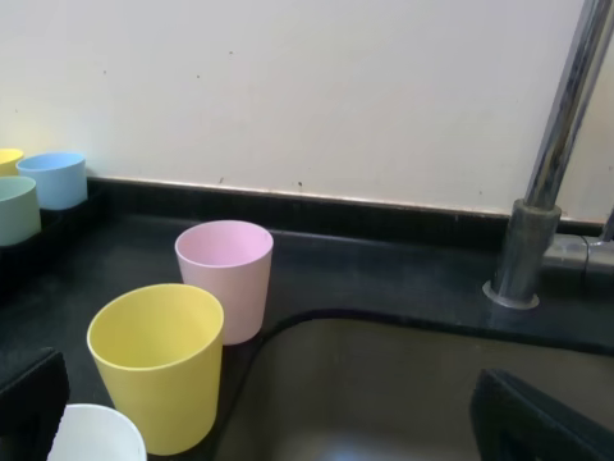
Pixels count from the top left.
Q: Quick check: how far is the surface at (68, 202) from the surface at (392, 48)? Answer in meters. Number only.
A: 0.398
Q: The surface at (111, 196) is how far from the camera? Answer in meters. Number only.
A: 0.532
Q: Is the surface at (392, 48) in front of the surface at (101, 429), as seen from the camera? (yes/no)
A: no
Q: Compute the depth of the surface at (475, 213) in camera coordinates. Answer in meters. Number only.
A: 0.477
Q: Looking at this photo, what's the depth of the surface at (67, 31)? Answer in meters. Number only.
A: 0.466
